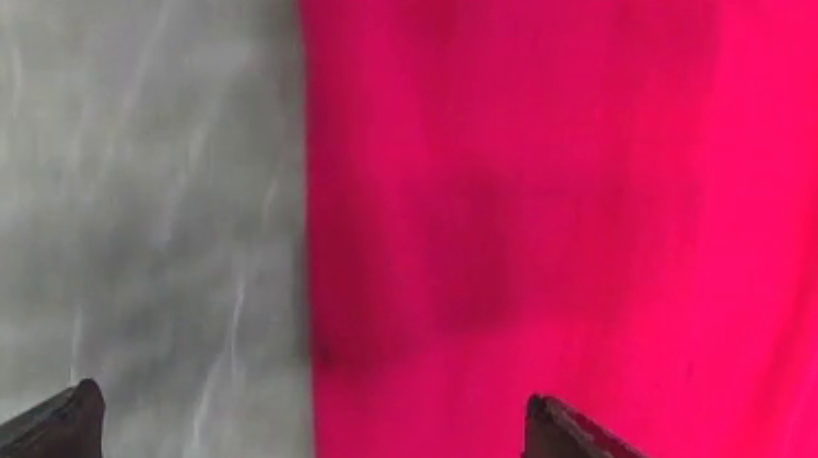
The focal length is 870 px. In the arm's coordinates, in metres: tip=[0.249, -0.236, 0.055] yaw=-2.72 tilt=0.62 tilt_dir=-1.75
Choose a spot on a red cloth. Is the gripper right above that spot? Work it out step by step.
Red cloth: at (669, 47)
Going straight down, the gripper lands at: (244, 318)
Error right in the image ≈ 0.096 m
Error up in the image ≈ 0.056 m
Image right, in the arm's axes = (cos(yaw), sin(yaw)) = (cos(-2.72), sin(-2.72)) = (-0.912, -0.409)
Image up, in the arm's axes = (-sin(yaw), cos(yaw)) = (0.409, -0.912)
Move = error right · image right + error up · image up = 0.096 · (-0.912, -0.409) + 0.056 · (0.409, -0.912) = (-0.065, -0.090) m
New position = tip + move = (0.249, -0.236) + (-0.065, -0.090) = (0.184, -0.326) m
Distance to move = √((-0.065)² + (-0.090)²) = 0.111 m
Lined up (within 0.02 m)? 0.111 ≥ 0.02, so no
